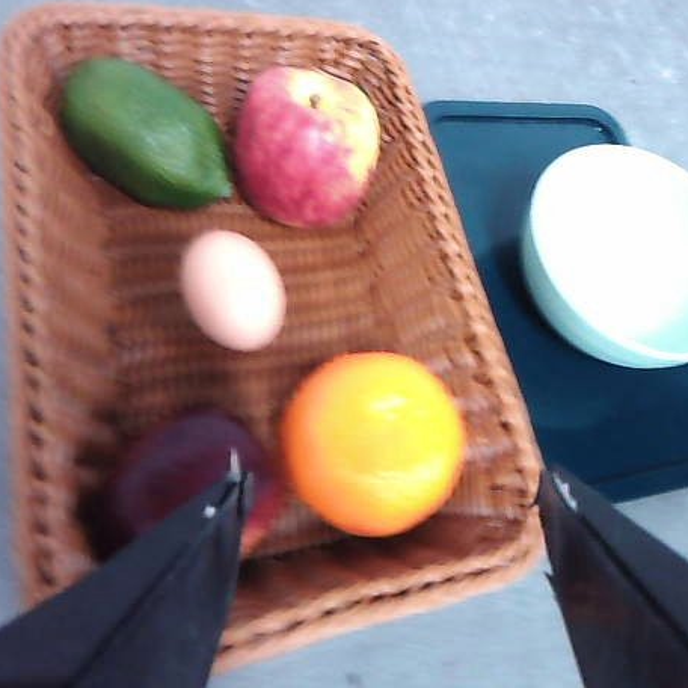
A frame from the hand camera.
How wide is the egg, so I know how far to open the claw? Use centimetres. approx. 4.3 centimetres
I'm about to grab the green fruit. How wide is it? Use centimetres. approx. 5.4 centimetres
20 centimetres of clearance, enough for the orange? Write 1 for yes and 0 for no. 1
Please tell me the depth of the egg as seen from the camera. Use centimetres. approx. 30.3 centimetres
